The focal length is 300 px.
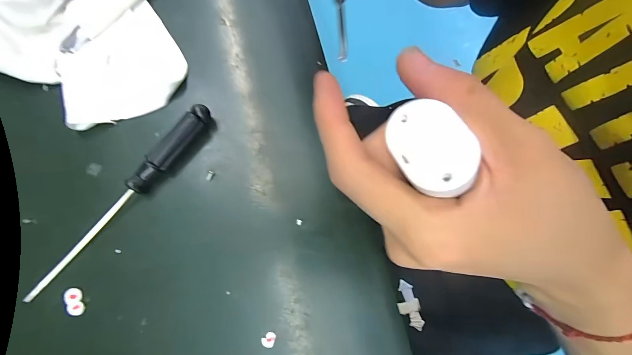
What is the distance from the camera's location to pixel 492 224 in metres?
0.11

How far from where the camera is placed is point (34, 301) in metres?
0.15

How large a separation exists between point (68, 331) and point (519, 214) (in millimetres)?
214

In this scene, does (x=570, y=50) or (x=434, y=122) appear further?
(x=570, y=50)

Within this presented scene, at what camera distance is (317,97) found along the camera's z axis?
0.400 feet

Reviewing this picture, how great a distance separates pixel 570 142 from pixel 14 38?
369mm

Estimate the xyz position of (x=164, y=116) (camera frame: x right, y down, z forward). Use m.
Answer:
(-0.095, -0.038, 0.189)

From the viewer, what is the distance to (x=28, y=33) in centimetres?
18.8

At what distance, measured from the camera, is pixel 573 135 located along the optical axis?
208mm

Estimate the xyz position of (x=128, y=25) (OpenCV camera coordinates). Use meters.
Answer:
(-0.124, -0.101, 0.199)

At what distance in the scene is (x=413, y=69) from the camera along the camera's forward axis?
11.8cm

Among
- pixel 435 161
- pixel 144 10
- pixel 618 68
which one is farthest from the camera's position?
pixel 144 10

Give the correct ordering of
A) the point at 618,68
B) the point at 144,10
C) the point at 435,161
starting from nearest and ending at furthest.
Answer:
the point at 435,161 < the point at 618,68 < the point at 144,10

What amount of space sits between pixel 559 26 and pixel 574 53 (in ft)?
0.06

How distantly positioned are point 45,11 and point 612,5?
339mm

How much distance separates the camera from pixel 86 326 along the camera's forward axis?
6.11 inches

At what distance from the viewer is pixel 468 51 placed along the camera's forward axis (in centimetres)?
31.6

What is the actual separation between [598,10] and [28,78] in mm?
341

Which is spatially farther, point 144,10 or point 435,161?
point 144,10

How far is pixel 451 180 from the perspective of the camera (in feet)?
0.32

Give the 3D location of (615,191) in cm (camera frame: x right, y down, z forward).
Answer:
(19.0, 0.9, 19.0)

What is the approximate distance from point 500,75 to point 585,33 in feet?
0.18
